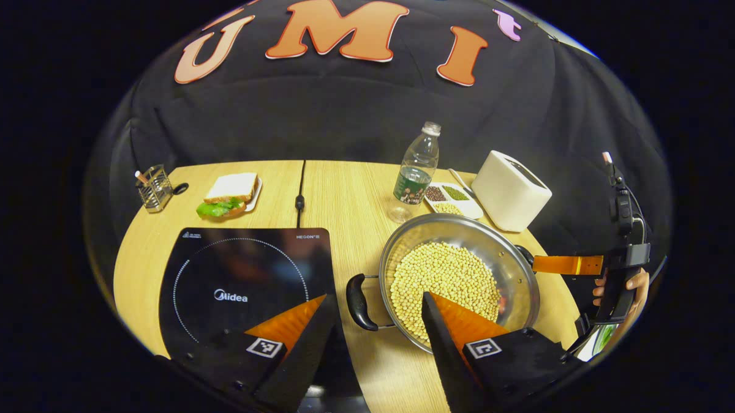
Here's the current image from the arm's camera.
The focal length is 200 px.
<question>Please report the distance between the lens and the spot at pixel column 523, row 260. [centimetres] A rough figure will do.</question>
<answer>Around 24 cm.</answer>
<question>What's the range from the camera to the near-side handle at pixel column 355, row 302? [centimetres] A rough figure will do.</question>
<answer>18 cm.</answer>
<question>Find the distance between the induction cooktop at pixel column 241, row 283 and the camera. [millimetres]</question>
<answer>Around 189 mm.</answer>
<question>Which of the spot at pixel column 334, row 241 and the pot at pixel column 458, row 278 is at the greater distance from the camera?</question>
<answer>The spot at pixel column 334, row 241 is farther.</answer>
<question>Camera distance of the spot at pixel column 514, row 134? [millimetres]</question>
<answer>I'd say 589 mm.</answer>
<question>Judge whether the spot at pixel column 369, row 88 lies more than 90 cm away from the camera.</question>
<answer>Nope</answer>
